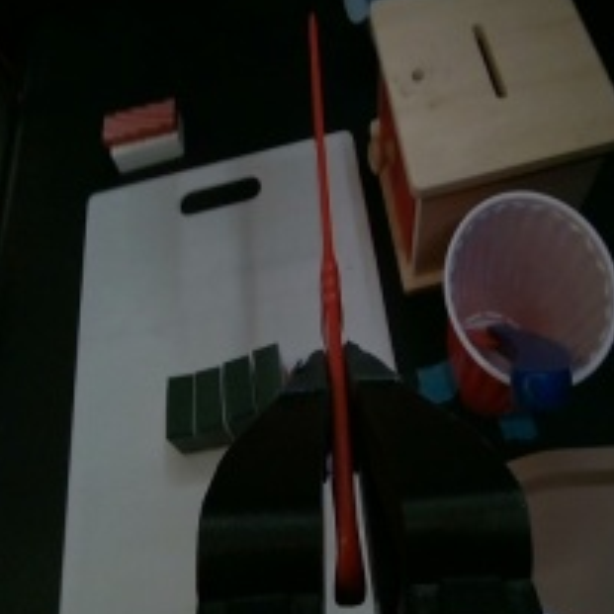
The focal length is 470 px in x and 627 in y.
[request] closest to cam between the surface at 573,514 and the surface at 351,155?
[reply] The surface at 573,514
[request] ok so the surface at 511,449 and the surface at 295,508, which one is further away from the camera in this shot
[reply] The surface at 511,449
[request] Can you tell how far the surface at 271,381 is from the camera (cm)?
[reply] 34.0 centimeters
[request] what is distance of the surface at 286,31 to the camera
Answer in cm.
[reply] 53.9 centimeters
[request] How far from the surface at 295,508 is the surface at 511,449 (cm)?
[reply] 31.4 centimeters
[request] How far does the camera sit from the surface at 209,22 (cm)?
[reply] 56.2 centimeters
